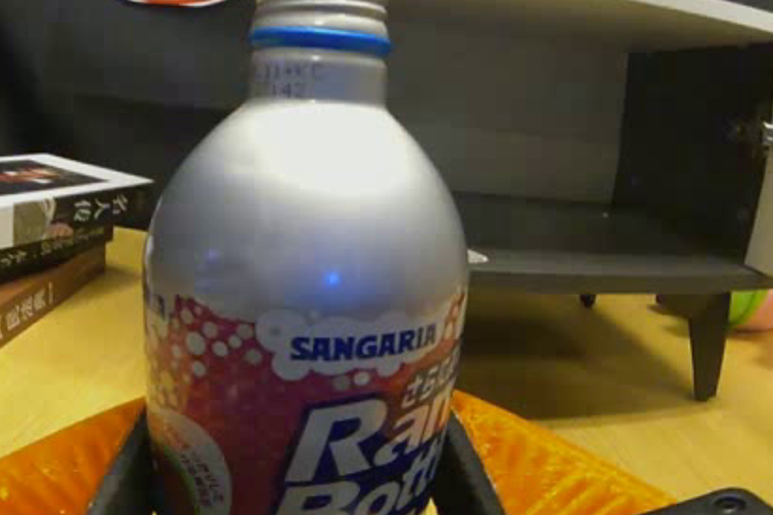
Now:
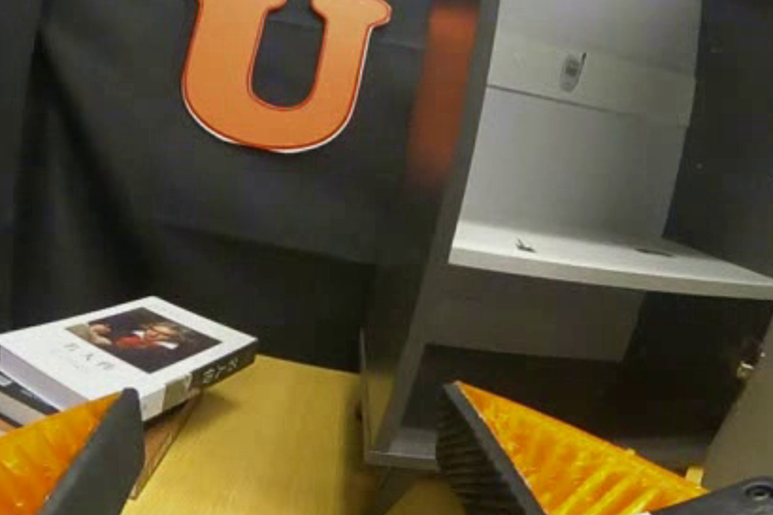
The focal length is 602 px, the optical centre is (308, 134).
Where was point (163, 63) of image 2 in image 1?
out of view
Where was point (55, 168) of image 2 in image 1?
out of view
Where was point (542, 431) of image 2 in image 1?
on the gripper
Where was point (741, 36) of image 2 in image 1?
out of view
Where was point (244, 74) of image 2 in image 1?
out of view
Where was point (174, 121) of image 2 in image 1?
out of view
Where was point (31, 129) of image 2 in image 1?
out of view
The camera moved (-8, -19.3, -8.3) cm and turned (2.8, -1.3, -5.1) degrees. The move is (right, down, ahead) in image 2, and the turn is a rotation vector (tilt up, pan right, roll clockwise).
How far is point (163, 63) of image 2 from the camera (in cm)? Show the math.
In image 1: out of view, so can't triangulate
Estimated depth ≈ 86.8 cm
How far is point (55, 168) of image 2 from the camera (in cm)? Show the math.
In image 1: out of view, so can't triangulate
Estimated depth ≈ 87.5 cm
